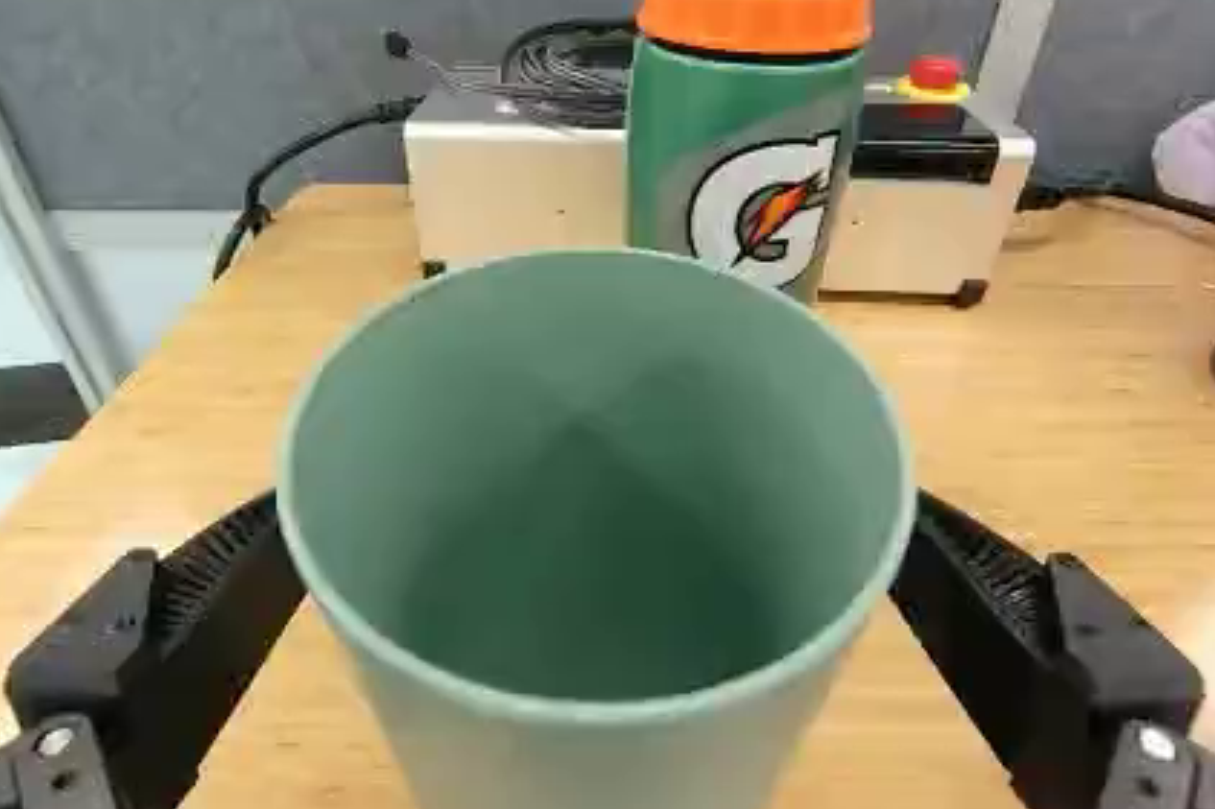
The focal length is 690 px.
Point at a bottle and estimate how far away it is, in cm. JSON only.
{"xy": [744, 99], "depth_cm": 19.5}
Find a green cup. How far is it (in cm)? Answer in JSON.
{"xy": [597, 490], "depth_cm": 16.3}
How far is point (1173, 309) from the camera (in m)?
0.430
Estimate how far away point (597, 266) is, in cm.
13.6
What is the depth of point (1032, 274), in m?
0.461
